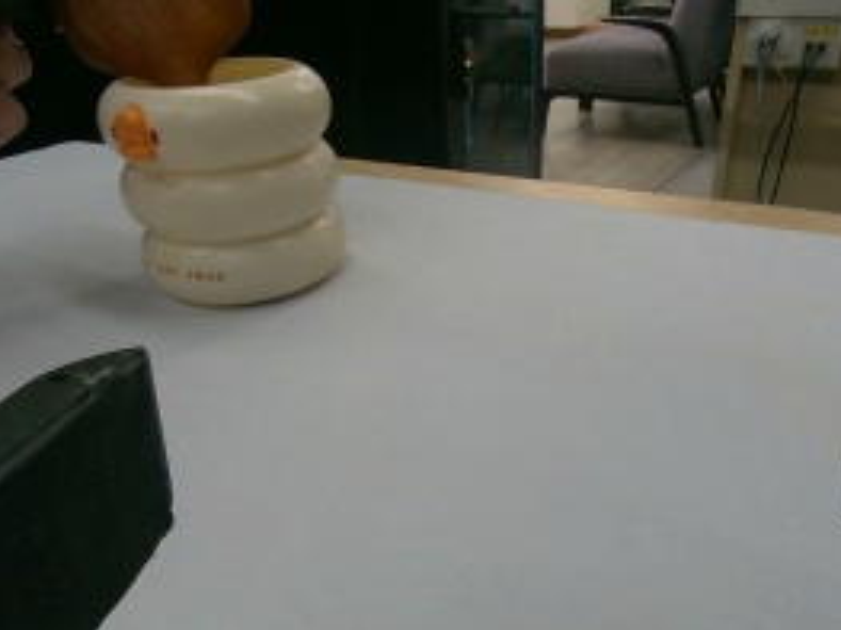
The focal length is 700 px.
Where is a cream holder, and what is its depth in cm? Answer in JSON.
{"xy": [231, 167], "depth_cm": 30.1}
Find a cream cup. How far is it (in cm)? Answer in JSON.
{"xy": [247, 119], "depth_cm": 29.1}
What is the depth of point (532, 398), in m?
0.258
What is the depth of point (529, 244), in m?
0.390
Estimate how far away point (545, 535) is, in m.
0.199
